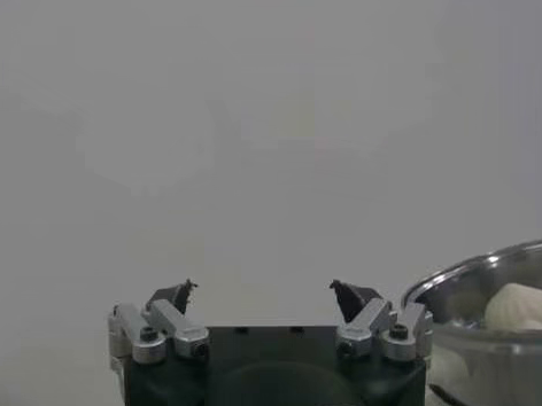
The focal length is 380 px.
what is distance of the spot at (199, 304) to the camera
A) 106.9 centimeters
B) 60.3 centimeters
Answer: B
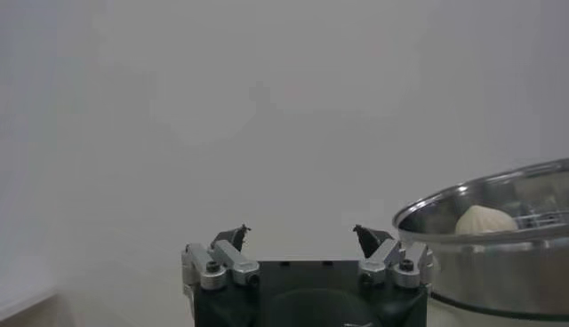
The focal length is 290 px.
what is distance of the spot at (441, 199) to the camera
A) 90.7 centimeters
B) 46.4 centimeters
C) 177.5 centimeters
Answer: B
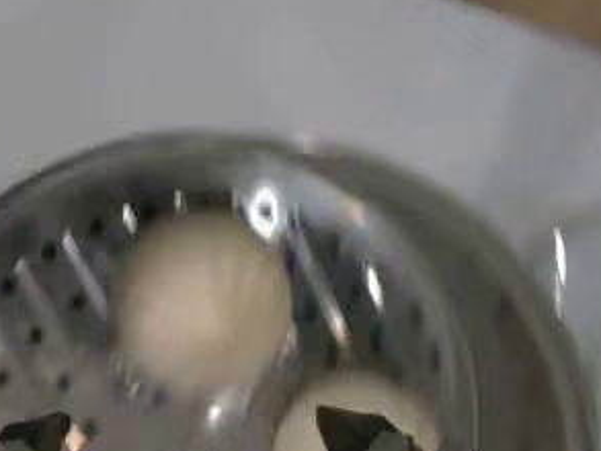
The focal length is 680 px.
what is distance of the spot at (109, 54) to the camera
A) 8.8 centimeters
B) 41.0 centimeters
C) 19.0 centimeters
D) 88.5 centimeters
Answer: B
